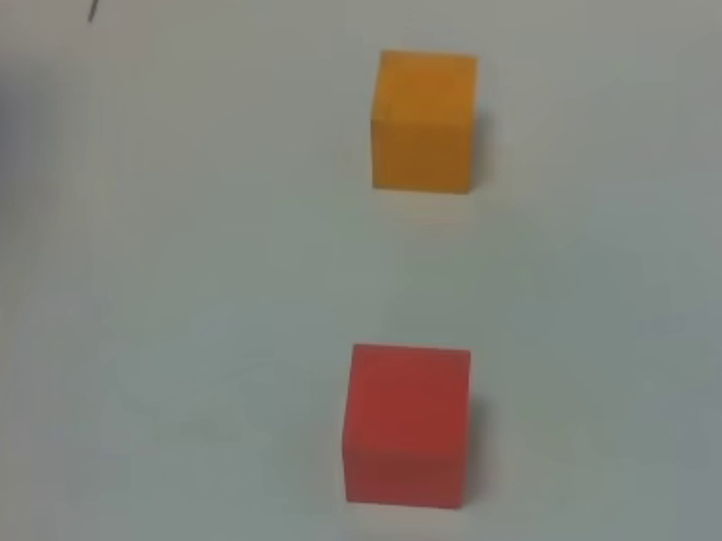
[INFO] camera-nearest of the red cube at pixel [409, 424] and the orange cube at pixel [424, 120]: The red cube
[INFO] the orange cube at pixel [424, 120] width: 4.1 centimeters
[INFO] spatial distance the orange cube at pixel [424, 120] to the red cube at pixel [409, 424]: 14.3 centimeters
